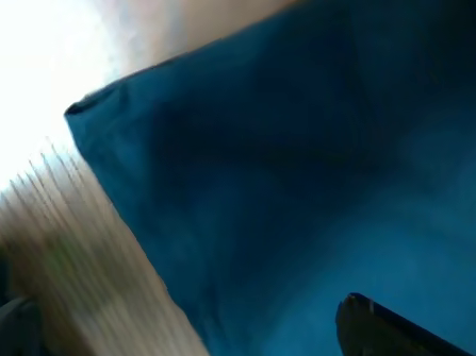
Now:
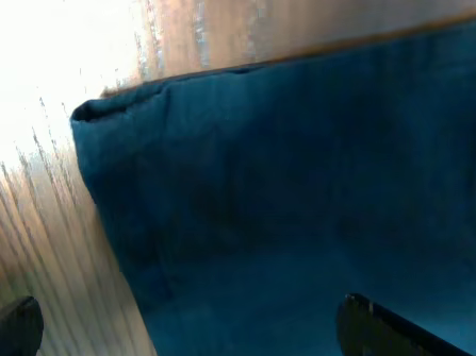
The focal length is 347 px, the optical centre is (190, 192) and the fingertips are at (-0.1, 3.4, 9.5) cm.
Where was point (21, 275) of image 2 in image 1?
[56, 240]
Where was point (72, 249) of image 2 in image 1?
[87, 212]
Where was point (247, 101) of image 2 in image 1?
[179, 82]
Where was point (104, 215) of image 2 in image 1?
[101, 181]
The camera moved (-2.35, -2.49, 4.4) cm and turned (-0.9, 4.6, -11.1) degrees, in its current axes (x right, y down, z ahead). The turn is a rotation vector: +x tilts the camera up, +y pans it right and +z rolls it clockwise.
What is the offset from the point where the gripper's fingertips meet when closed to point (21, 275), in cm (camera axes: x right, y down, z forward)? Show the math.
In image 1: (56, 240)
Lens distortion: small
Corrected for the turn = (56, 240) rotated by (0.9, -4.6, 11.1) degrees = (17, 206)
Parallax in y = 206 - 275 = -69 px
Pixels from centre = 206 - 192 = 14 px
Depth = (focal length · move down - pixels from centre · move ahead) / parallax = (347 · (-2.49) - 14 · 4.4) / (-69) = (-864.03 - 61.6) / (-69) = -925.63 / (-69) = 13.4 cm
Right of the camera = (x - centre x) · depth / focal length = (21 - 190) · 13.4 / 347 = -6.5 cm
Down from the camera = (y - centre y) · depth / focal length = (275 - 192) · 13.4 / 347 = 3.2 cm
From the fingertips = (right, down, depth) - fingertips = (-6.5, 3.2, 13.4) - (-0.1, 3.4, 9.5) = (-6.4, -0.2, 3.9) cm
Between the fingers? no
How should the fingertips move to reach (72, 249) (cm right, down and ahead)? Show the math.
In image 1: (87, 212)
Lens distortion: small
Corrected for the turn = (87, 212) rotated by (0.9, -4.6, 11.1) degrees = (55, 184)
Parallax in y = 184 - 249 = -65 px
Pixels from centre = 184 - 192 = -8 px
Depth = (focal length · move down - pixels from centre · move ahead) / parallax = (347 · (-2.49) - (-8) · 4.4) / (-65) = (-864.03 - (-35.2)) / (-65) = -828.83 / (-65) = 12.8 cm
Right of the camera = (x - centre x) · depth / focal length = (72 - 190) · 12.8 / 347 = -4.4 cm
Down from the camera = (y - centre y) · depth / focal length = (249 - 192) · 12.8 / 347 = 2.1 cm
From the fingertips = (right, down, depth) - fingertips = (-4.4, 2.1, 12.8) - (-0.1, 3.4, 9.5) = (-4.3, -1.3, 3.3) cm
Between the fingers? no
